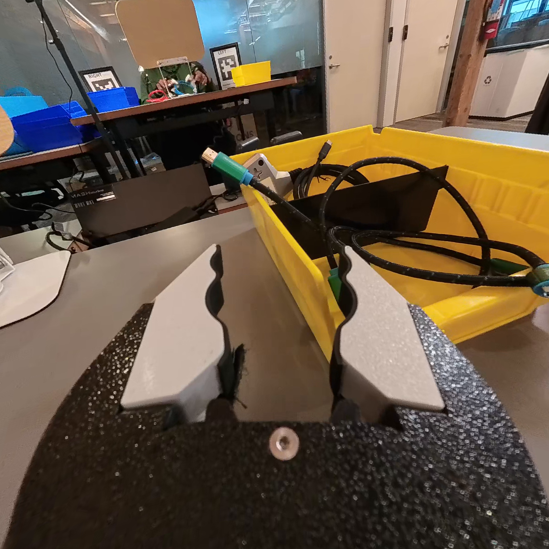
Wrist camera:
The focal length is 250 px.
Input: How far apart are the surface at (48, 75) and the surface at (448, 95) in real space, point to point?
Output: 572.9 cm
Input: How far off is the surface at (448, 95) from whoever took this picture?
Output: 419.0 cm
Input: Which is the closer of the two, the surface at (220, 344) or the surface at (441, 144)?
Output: the surface at (220, 344)
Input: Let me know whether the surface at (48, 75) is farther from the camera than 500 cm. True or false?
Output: false
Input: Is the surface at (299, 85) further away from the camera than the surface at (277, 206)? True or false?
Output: true
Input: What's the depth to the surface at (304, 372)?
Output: 18.5 cm
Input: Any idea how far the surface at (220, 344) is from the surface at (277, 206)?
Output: 18.0 cm
